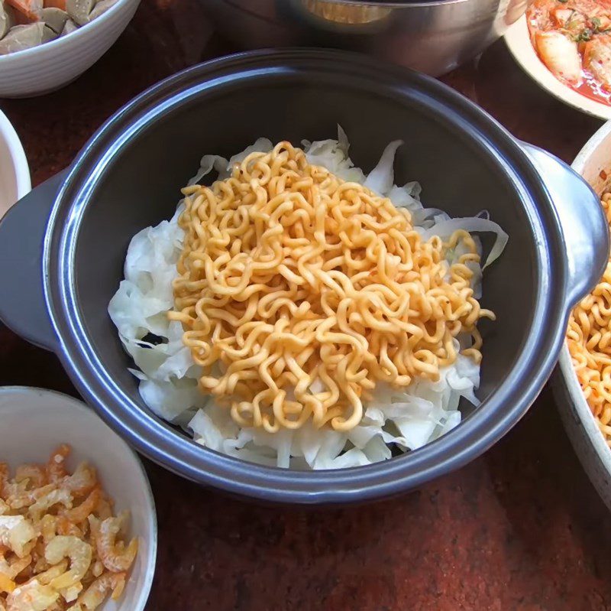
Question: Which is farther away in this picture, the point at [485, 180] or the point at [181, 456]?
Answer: the point at [485, 180]

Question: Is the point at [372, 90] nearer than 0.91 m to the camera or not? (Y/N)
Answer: Y

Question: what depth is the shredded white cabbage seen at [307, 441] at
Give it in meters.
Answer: approximately 0.391 m

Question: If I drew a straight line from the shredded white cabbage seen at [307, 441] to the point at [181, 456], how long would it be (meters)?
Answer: approximately 0.064 m

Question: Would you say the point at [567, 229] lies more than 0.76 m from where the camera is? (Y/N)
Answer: N

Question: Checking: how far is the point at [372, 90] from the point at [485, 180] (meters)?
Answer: approximately 0.061 m

